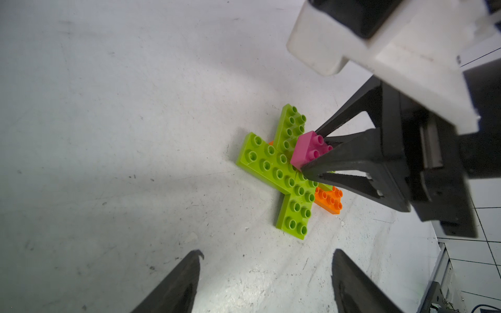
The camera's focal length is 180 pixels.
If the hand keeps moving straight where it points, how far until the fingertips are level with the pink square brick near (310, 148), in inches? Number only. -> 3.3
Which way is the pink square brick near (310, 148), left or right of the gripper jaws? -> right
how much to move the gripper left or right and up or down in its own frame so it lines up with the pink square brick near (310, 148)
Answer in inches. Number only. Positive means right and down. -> 1.9, -0.8
